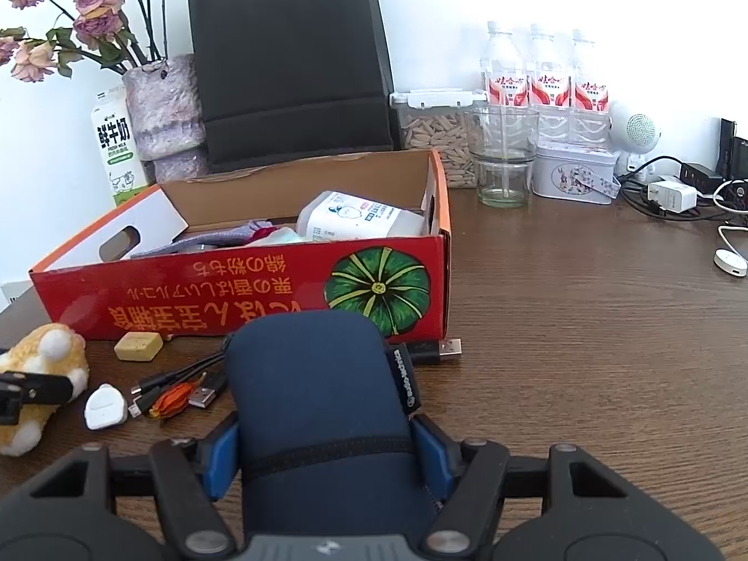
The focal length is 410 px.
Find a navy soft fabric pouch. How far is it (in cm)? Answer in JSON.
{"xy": [327, 447], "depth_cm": 11.1}
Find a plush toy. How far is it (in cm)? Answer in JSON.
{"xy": [53, 348], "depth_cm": 21.8}
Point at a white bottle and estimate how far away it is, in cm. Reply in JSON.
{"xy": [504, 71], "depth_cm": 42.7}
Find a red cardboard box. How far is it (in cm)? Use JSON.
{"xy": [394, 280], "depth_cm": 21.8}
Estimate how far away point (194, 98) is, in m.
0.51
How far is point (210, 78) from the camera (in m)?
0.47
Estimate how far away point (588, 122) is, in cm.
42.7
